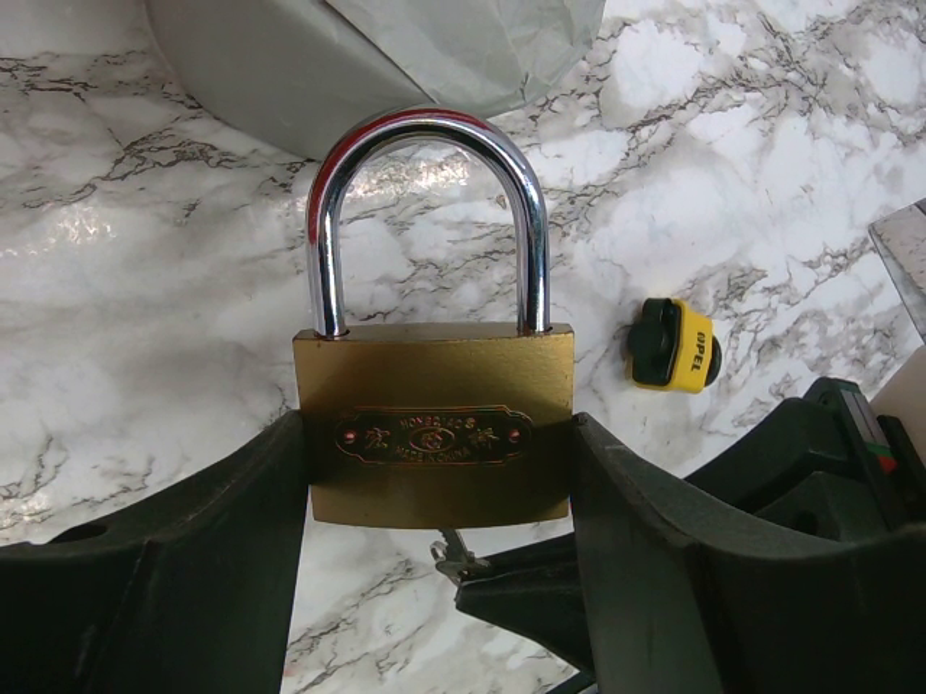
From this photo, how wide is the brass padlock in inches? Leave out the unit.
2.2
what depth is the brass padlock at
Give it in inches. Leave out the unit.
5.3
How long would the brass padlock be if I held it up to a ruler in inches? Leave out the unit.
3.9
The shackle at (384,133) and the brass padlock at (439,420): distance in inches? Leave out the unit.
2.6
